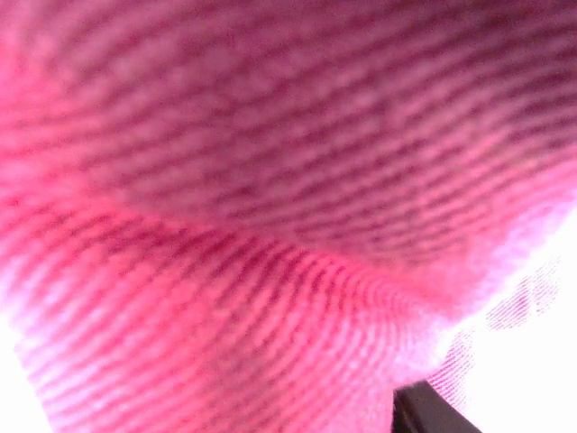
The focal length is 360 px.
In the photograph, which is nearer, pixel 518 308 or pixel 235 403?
pixel 235 403

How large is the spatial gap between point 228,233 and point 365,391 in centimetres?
3.4

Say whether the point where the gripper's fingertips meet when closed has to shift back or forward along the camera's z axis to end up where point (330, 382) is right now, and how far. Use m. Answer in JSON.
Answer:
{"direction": "back", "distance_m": 0.040}

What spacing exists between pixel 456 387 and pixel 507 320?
0.032 metres

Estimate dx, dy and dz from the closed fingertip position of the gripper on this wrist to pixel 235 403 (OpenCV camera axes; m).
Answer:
(-0.010, -0.008, -0.044)

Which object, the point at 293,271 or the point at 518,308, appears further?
the point at 518,308

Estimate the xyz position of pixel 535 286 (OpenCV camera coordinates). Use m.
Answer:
(0.093, 0.026, 0.135)

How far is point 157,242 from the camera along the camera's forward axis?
0.166 feet

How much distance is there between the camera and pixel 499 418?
14.1cm

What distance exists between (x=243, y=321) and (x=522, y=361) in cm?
13.8

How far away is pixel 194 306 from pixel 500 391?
14.4 centimetres

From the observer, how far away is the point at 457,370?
0.427ft

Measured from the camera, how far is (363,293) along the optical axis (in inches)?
2.40

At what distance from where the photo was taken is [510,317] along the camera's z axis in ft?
0.444

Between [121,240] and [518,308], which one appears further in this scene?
[518,308]

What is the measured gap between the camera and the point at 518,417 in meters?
0.143

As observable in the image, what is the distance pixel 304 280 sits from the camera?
0.057 metres

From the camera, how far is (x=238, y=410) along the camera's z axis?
2.01 inches

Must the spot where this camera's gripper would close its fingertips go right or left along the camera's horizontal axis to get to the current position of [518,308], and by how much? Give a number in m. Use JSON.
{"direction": "right", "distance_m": 0.085}

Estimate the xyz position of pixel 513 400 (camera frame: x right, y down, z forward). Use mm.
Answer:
(90, 74, 142)

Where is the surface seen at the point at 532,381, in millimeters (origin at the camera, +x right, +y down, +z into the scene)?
(97, 66, 141)

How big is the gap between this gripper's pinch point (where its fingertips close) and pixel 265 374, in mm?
45

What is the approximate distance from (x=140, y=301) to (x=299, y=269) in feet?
0.079

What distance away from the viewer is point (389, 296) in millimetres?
64
